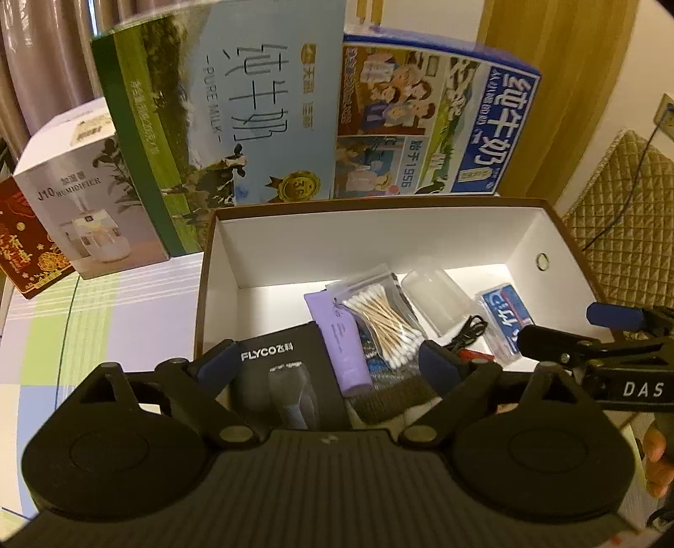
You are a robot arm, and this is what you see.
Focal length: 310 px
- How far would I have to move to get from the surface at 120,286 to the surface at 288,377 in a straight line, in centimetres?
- about 24.9 cm
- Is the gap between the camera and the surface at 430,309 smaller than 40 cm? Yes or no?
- yes
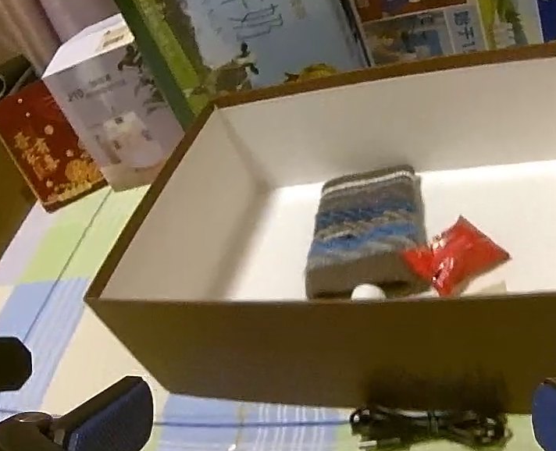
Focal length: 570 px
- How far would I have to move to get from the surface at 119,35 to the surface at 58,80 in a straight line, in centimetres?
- about 9.1 cm
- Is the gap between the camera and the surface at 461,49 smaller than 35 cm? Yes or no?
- no
